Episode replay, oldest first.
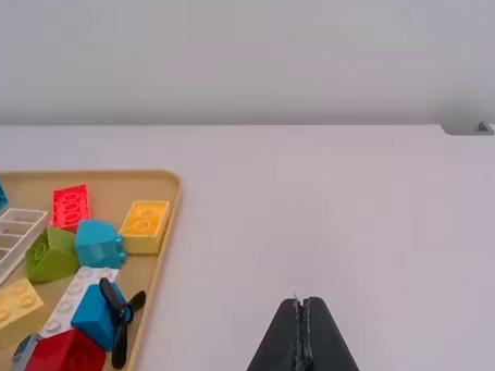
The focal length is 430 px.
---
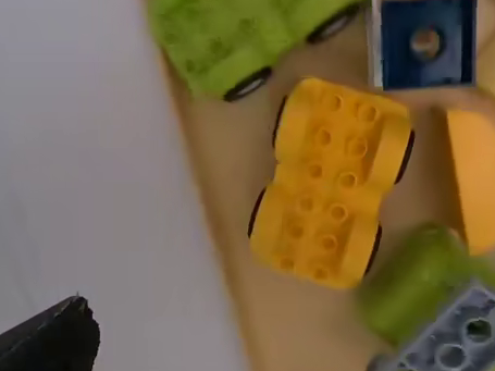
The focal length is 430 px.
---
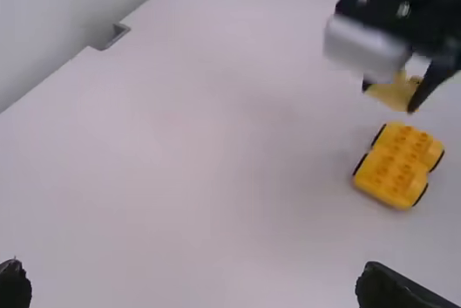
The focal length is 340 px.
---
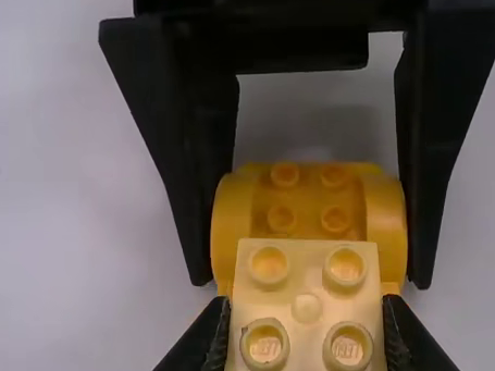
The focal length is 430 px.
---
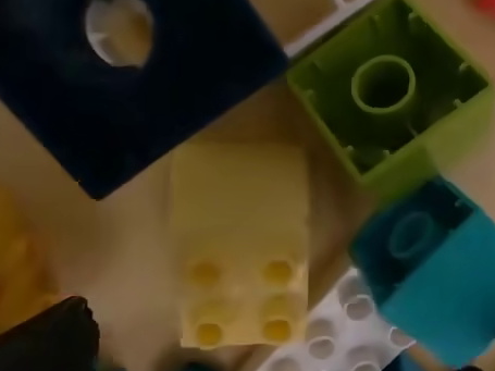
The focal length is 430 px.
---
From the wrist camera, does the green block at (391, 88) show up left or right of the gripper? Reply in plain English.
Right, no doubt.
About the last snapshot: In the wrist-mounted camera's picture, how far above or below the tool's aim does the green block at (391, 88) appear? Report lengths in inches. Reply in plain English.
1.9 inches up in the tool frame.
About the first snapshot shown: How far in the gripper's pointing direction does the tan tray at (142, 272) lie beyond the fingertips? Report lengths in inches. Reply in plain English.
Roughly 7.9 inches ahead of the tips.
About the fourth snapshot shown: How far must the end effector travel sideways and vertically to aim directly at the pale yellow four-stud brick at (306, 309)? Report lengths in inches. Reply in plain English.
Adjust 0.1 inches to the right and 0.2 inches up.
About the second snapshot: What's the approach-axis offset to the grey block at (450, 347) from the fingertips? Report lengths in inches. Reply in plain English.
2.4 inches ahead.
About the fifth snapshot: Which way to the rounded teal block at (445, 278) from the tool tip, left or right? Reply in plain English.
That's right.
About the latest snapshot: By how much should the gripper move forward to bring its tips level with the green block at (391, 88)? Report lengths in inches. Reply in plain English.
0.9 inches or so.
